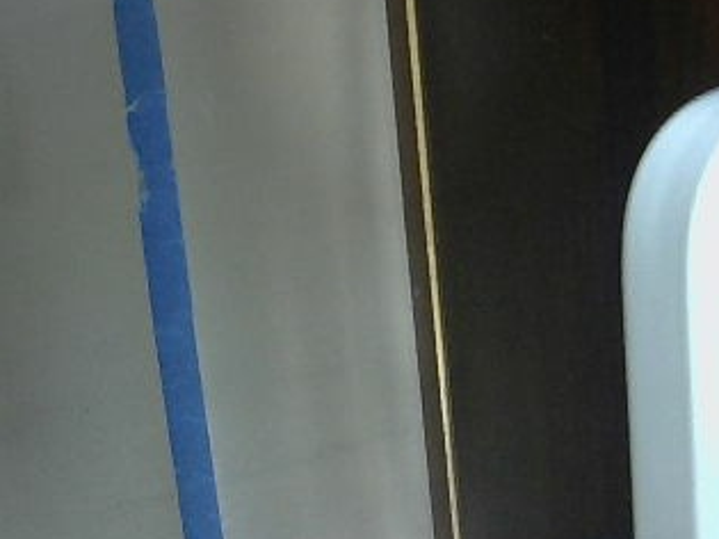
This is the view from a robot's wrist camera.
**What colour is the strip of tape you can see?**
Blue

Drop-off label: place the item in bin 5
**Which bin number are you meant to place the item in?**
I am meant to place the item in bin 5.

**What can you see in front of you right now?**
I see a grey surface with a strip of tape on it, next to a dark surface with a thin bright line along its edge and part of a smooth white rounded object at the right.

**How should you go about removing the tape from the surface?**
I should lift one end and peel it back slowly at a low angle so that it doesn't tear.

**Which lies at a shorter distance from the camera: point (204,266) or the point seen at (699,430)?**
The point seen at (699,430).

